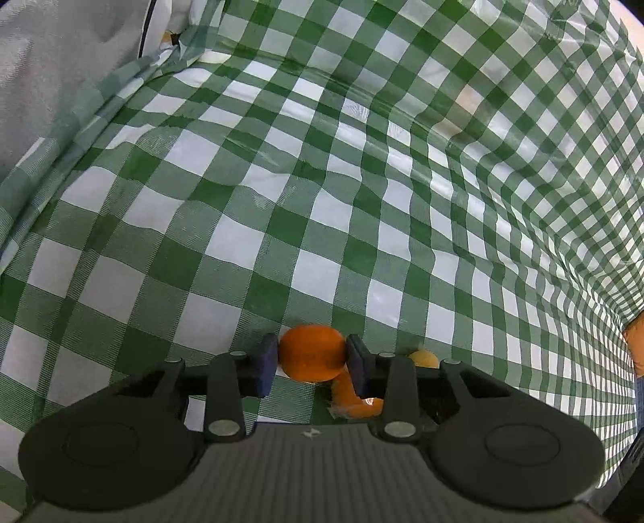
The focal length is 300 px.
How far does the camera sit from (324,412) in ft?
0.579

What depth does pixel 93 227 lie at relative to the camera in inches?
5.86

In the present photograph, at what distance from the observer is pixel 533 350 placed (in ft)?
0.954

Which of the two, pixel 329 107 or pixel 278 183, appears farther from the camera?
pixel 329 107

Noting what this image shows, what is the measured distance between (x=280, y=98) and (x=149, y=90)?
13.6 cm

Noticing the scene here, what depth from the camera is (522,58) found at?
236 millimetres

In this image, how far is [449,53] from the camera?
0.264 meters

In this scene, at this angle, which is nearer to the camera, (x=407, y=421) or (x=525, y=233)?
(x=407, y=421)

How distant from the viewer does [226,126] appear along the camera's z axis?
0.740 feet

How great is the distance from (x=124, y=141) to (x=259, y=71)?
191mm

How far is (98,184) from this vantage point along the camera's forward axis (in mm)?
157

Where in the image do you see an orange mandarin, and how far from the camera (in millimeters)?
(312, 353), 140 millimeters

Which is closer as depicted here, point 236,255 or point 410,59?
point 236,255

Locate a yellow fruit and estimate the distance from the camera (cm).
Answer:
[422, 358], 20.9 cm

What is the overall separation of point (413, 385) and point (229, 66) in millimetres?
351

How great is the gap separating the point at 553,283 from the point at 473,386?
448 mm

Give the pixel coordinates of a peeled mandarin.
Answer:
(354, 400)

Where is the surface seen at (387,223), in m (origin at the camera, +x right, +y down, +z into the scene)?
(0.066, -0.041, 0.261)

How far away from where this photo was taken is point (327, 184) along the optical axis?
0.248 metres

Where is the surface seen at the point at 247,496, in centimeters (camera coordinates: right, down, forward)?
(-1.2, 4.0, 4.0)
